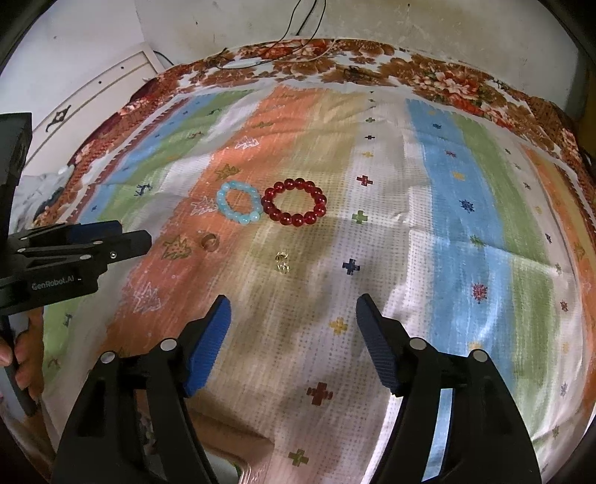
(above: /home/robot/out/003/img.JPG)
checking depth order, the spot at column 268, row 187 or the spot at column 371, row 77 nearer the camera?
the spot at column 268, row 187
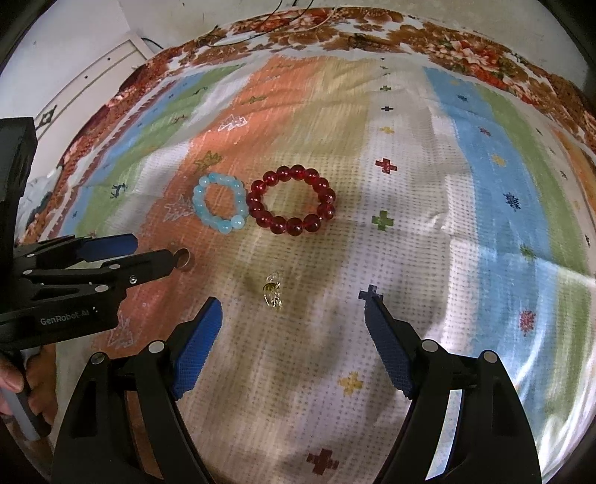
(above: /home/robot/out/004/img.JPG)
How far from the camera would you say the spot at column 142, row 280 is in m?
0.111 m
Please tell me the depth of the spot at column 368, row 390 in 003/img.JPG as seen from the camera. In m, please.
0.142 m
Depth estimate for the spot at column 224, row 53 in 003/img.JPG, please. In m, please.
0.684 m
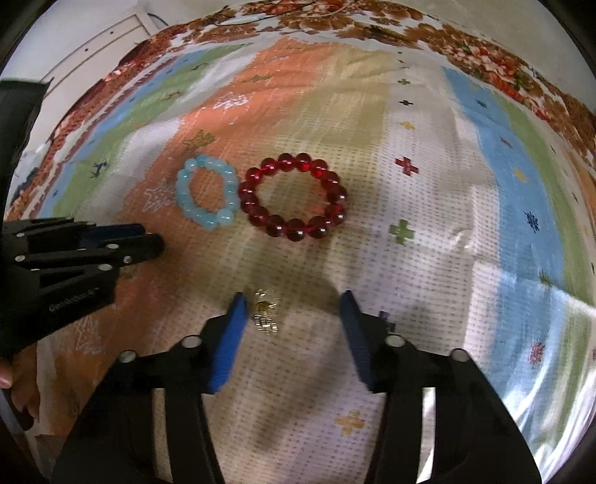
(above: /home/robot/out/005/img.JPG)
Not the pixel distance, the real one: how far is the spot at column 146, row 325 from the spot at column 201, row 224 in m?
0.079 m
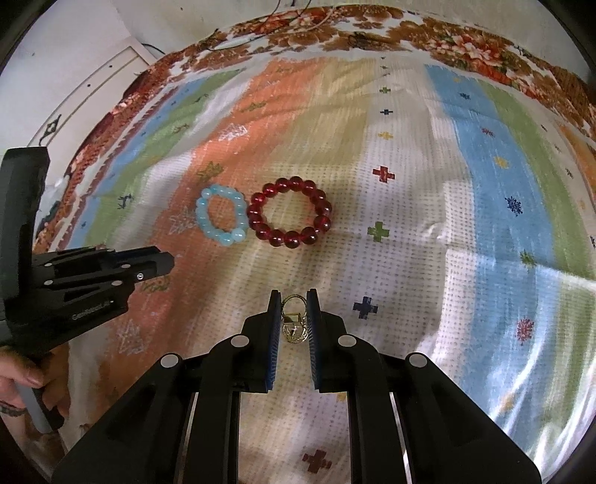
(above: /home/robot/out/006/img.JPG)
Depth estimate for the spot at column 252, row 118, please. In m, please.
0.274 m
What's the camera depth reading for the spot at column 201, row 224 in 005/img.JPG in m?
0.148 m
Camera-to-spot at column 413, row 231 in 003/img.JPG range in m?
0.214 m
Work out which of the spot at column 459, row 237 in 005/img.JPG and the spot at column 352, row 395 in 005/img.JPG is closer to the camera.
the spot at column 352, row 395 in 005/img.JPG
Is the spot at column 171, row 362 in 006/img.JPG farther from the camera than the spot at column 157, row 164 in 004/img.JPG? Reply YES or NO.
NO
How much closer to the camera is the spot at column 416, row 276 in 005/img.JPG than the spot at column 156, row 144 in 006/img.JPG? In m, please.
0.200 m
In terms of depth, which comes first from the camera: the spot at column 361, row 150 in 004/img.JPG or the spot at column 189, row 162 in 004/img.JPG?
the spot at column 361, row 150 in 004/img.JPG
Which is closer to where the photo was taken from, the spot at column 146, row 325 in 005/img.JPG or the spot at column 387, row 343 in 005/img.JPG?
the spot at column 387, row 343 in 005/img.JPG
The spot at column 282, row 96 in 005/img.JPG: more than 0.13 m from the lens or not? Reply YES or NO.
YES
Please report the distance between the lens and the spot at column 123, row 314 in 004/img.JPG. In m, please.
0.156 m
